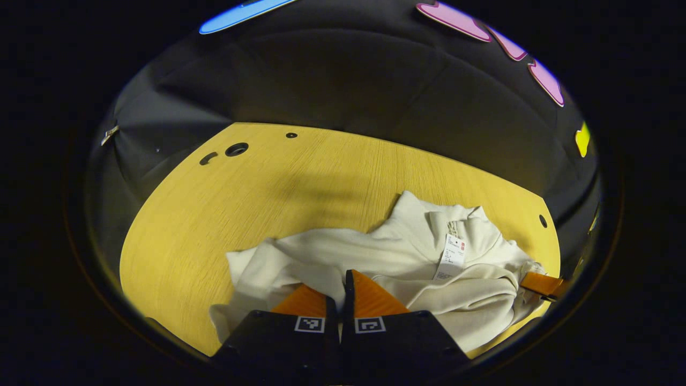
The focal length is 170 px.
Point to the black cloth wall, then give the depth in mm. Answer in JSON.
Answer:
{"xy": [343, 80], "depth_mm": 234}

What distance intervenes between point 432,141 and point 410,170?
0.352ft

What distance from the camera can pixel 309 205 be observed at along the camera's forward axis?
22.8 cm

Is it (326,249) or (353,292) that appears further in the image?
(326,249)

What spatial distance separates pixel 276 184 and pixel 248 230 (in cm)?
9.2

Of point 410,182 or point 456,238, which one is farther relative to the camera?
point 410,182

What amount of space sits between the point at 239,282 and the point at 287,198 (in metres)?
0.143

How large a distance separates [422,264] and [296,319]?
0.531 ft

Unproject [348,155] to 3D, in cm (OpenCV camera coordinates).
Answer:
(1.2, -8.7, 30.8)

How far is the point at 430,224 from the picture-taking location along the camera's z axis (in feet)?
0.693

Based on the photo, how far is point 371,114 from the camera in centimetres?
29.9

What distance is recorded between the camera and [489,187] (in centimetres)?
28.9

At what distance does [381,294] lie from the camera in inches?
3.86

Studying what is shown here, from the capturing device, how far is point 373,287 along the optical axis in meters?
0.110

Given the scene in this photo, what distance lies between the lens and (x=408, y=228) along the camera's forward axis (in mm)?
202

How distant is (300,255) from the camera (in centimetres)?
16.9

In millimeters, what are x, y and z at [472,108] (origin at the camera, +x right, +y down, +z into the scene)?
(234, -181, 199)

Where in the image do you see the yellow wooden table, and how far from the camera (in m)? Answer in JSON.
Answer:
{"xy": [258, 188], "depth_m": 0.241}

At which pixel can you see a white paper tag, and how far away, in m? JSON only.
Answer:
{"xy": [449, 258], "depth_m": 0.175}

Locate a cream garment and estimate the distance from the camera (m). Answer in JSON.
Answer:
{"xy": [385, 257], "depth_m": 0.178}

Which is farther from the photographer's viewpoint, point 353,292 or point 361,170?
point 361,170
